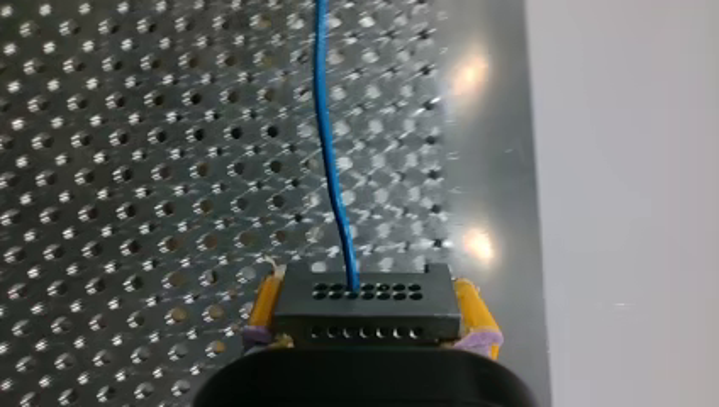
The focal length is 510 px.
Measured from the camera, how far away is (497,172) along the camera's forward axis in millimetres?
298

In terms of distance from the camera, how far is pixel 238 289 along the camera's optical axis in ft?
0.936

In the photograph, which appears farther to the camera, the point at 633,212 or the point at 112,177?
the point at 633,212

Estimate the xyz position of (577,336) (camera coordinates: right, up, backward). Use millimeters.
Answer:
(128, -71, -305)

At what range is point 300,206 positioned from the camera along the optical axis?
28.7 centimetres

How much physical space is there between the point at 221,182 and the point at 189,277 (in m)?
0.055

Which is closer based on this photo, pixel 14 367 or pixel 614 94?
pixel 14 367

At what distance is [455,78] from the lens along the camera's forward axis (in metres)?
0.295

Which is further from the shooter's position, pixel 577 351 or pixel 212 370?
pixel 577 351

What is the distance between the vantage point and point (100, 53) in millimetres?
276

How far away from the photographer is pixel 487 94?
0.973ft

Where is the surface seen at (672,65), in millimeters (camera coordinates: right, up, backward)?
(187, 92, -309)

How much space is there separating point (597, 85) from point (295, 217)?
0.195 meters

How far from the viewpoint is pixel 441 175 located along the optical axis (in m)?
0.295

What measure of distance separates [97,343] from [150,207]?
7.9 centimetres

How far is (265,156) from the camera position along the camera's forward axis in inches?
11.23

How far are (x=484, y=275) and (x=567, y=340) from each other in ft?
0.211
